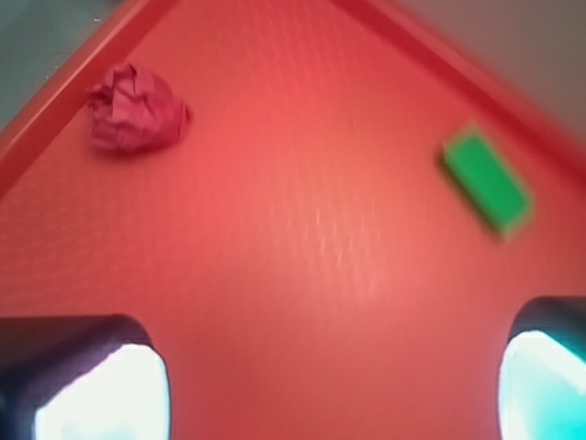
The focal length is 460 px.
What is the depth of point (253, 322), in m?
0.25
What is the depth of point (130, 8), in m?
0.26
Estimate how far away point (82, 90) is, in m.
0.26
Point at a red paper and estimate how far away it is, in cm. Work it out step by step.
Location: (137, 111)
Opposite edges: (91, 112), (183, 103)
Apparent span = sqrt((183 - 91)^2 + (112 - 103)^2) = 92 px
Real span ≈ 4.6 cm
Depth = focal length * real span / apparent span = 460 * 4.6 / 92 = 23.0 cm
